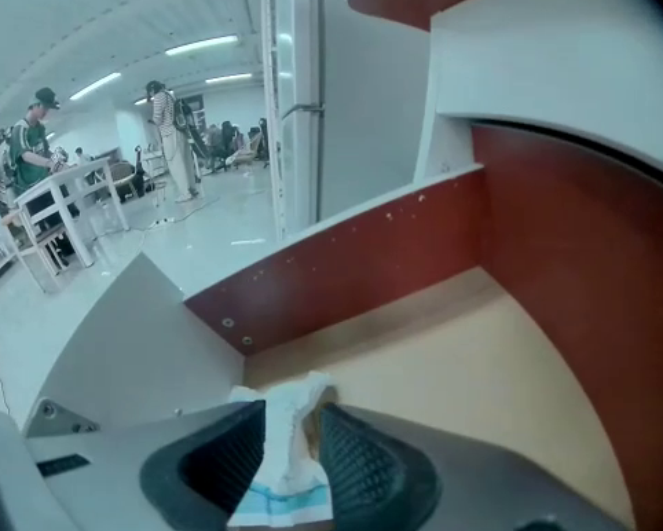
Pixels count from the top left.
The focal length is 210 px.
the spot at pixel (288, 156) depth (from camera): 52.4 cm
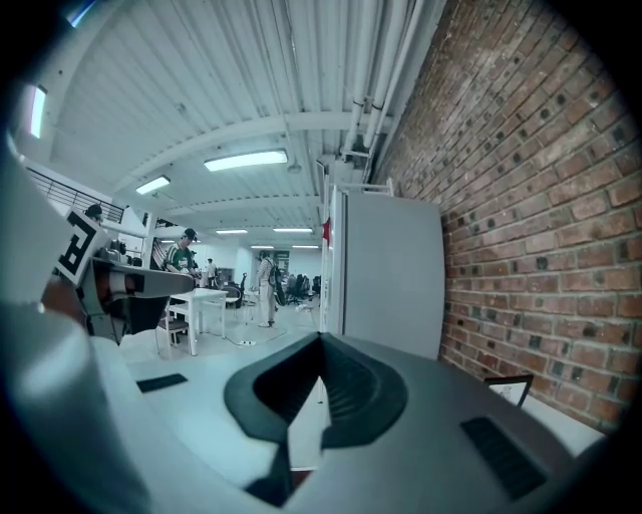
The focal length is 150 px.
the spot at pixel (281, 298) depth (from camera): 312.8 cm
